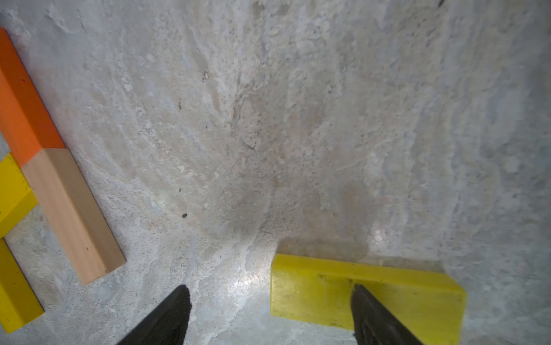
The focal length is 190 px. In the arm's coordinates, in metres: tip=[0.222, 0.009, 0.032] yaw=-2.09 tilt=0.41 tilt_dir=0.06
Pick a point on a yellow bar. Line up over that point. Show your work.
Yellow bar: pixel (312, 284)
Where the gripper would land: (273, 279)
Offset right in the picture ≈ 0.021 m
Offset up in the picture ≈ -0.001 m
Picture right, in the arm's axes = (cos(yaw), sin(yaw)) = (cos(-2.09), sin(-2.09)) = (-0.496, -0.868)
Picture up, in the arm's axes = (-sin(yaw), cos(yaw)) = (0.868, -0.496)
Move = offset right × picture right + offset up × picture up = 0.021 × (-0.496, -0.868) + (-0.001) × (0.868, -0.496) = (-0.011, -0.018) m
Goal = tip + move = (0.222, 0.009) + (-0.011, -0.018) = (0.211, -0.009) m
Distance to move = √((-0.011)² + (-0.018)²) = 0.021 m
Already lined up (within 0.02 m)? 0.021 ≥ 0.02, so no
